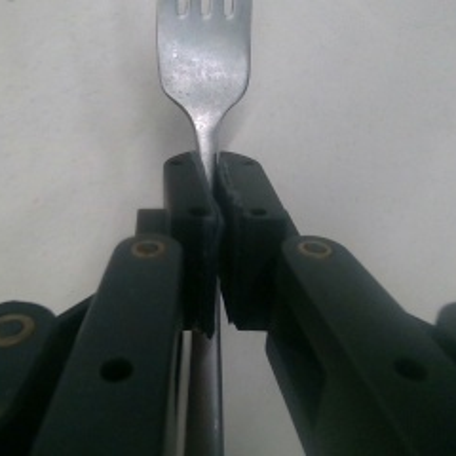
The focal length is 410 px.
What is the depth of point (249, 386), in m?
0.132
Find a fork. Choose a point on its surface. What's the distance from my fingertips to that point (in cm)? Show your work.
Where the fingertips would meet: pixel (198, 210), depth: about 10.8 cm
Fork: pixel (204, 37), depth: about 11.3 cm
Forward = object depth - fingertip depth = 11.3 - 10.8 = 0.5 cm
Right of the fingertips: about 0.2 cm
Down from the fingertips: about -4.8 cm
Straight-line distance = sqrt(forward^2 + right^2 + down^2) = sqrt(0.5^2 + 0.2^2 + (-4.8)^2) = 4.8 cm
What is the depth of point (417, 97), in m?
0.145
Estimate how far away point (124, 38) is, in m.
0.127
